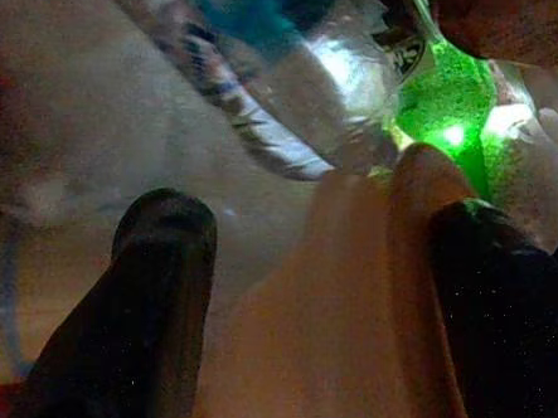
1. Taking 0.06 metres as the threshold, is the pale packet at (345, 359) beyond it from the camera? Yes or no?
yes
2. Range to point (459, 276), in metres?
Point (459, 276) has a depth from the camera of 0.081 metres.
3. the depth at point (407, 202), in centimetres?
In camera coordinates, point (407, 202) has a depth of 9.9 centimetres.
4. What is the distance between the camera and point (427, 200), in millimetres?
The distance between the lens and point (427, 200) is 98 millimetres.
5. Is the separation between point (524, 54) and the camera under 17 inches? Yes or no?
yes
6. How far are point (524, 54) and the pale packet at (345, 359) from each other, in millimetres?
A straight line from point (524, 54) to the pale packet at (345, 359) would be 233 millimetres long.
